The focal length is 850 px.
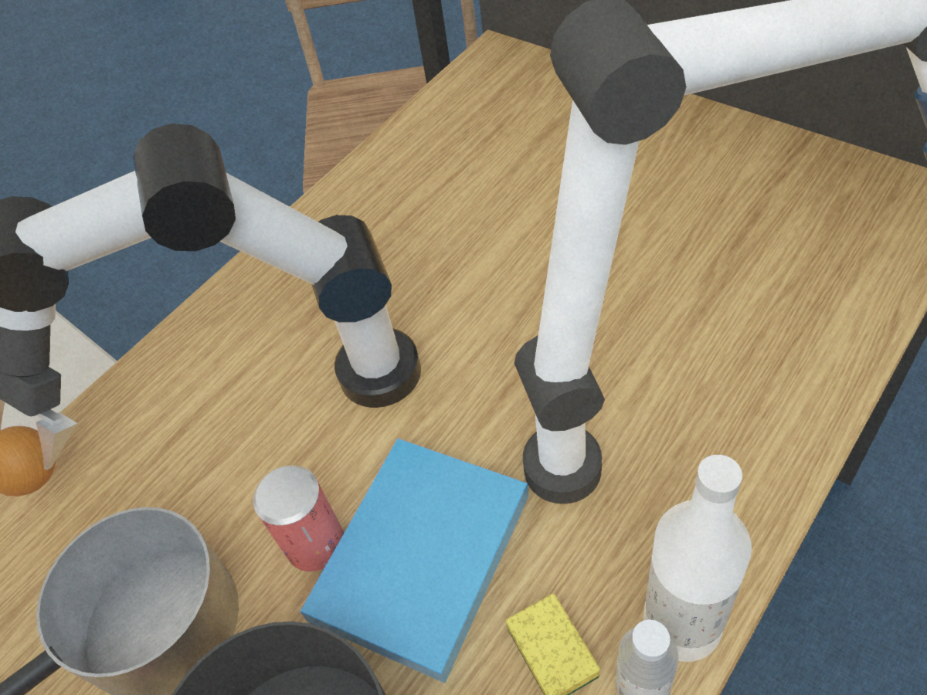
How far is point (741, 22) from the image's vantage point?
0.592 m

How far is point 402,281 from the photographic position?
115.8 cm

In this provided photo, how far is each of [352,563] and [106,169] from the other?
2.239 meters

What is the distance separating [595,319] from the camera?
724mm

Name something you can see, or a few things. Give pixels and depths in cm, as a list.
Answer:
- box (418, 558): 87.8 cm
- can (298, 517): 82.3 cm

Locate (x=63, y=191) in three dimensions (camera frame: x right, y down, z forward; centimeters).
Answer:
(-125.1, -49.0, 267.4)

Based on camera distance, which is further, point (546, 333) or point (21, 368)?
point (21, 368)

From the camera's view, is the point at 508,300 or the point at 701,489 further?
the point at 508,300

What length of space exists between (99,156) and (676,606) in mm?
2590

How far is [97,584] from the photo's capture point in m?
0.914

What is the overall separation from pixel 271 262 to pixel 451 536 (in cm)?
33.4

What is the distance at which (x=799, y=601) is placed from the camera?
1649mm

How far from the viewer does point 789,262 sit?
3.606 ft

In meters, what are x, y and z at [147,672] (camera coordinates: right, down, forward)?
(-0.293, 0.301, 0.791)

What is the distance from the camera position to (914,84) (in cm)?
110.2

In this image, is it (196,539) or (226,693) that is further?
(196,539)

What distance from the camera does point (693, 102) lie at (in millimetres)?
1314

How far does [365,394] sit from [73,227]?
1.216 feet
